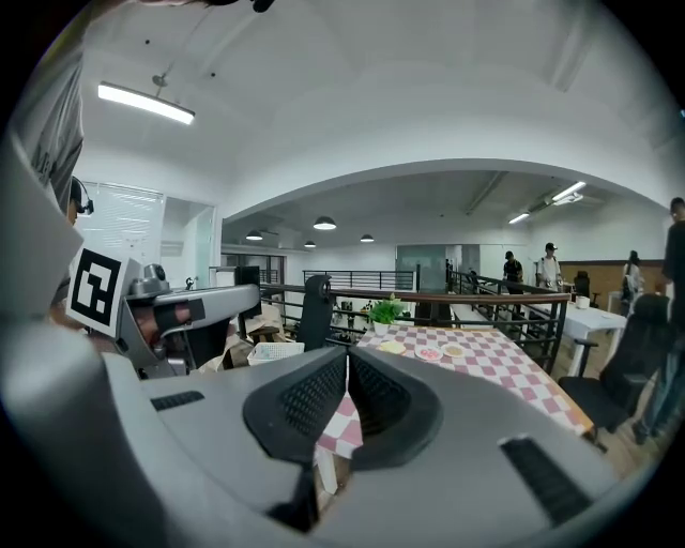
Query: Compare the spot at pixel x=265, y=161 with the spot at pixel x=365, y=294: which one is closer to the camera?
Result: Pretty sure it's the spot at pixel x=365, y=294.
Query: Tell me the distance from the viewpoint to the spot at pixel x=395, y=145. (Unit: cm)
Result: It's 127 cm away.
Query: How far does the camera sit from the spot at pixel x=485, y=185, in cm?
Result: Somewhere near 333 cm.
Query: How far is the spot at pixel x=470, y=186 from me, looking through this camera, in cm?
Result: 357 cm, roughly.
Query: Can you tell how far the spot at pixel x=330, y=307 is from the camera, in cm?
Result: It's about 99 cm away.
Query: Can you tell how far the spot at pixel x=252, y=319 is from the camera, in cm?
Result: I'd say 129 cm.
